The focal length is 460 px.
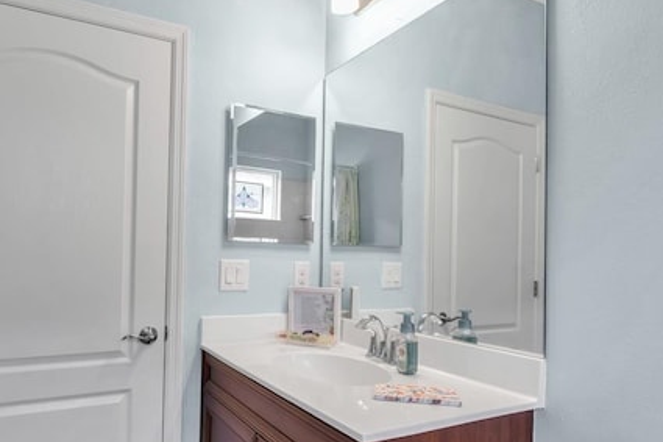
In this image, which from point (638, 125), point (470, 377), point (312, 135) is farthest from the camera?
point (312, 135)

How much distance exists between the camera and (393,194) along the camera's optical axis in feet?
5.76

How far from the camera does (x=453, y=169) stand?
150 centimetres

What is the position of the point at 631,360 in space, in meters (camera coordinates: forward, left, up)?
(1.04, -0.62, -0.30)

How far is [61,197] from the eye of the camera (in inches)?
57.3

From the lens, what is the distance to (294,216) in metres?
1.95

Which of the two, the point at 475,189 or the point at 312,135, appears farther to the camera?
the point at 312,135

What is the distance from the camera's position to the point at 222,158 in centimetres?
181

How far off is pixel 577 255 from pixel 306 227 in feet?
3.52

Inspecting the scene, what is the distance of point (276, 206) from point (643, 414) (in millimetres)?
1329

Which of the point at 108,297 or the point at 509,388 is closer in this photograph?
the point at 509,388

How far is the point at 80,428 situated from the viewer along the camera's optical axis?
143 centimetres

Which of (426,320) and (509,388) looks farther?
(426,320)

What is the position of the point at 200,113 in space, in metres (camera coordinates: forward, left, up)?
(1.77, 0.51, 0.41)

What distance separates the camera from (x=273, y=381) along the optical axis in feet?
3.99

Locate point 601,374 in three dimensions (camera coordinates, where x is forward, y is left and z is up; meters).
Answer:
(1.08, -0.59, -0.34)

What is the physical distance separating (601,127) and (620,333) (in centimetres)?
45

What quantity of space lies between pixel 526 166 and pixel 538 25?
346 mm

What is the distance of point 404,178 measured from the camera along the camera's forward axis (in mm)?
1699

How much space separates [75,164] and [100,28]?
1.59 feet

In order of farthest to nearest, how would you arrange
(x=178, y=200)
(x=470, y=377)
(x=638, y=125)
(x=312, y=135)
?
(x=312, y=135) → (x=178, y=200) → (x=470, y=377) → (x=638, y=125)

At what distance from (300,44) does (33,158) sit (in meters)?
1.17

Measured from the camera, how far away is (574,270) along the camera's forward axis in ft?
3.78
